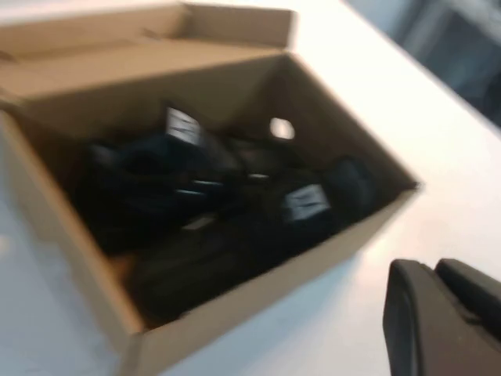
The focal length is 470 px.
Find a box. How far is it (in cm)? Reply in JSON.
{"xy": [81, 77], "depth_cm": 41.7}
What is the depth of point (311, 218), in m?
0.43
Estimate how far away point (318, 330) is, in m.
0.48
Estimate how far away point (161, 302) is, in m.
0.42
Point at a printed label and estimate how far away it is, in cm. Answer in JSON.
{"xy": [307, 201], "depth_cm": 42.5}
